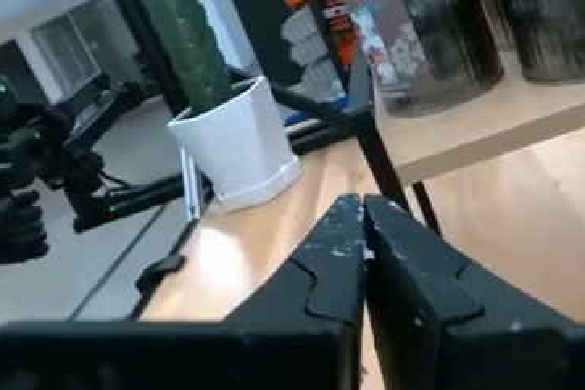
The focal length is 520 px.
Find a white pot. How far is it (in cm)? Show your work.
Location: (234, 141)
Opposite edges: (219, 108), (266, 200)
Size in pixels = sqrt((266 - 219)^2 + (200 - 108)^2) = 103 px
True size ≈ 13.6 cm
Distance = focal length * true size / size in pixels = 520 * 13.6 / 103 = 68.7 cm
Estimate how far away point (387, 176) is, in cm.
24.8
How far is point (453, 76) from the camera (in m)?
0.290
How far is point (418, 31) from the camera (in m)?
0.284
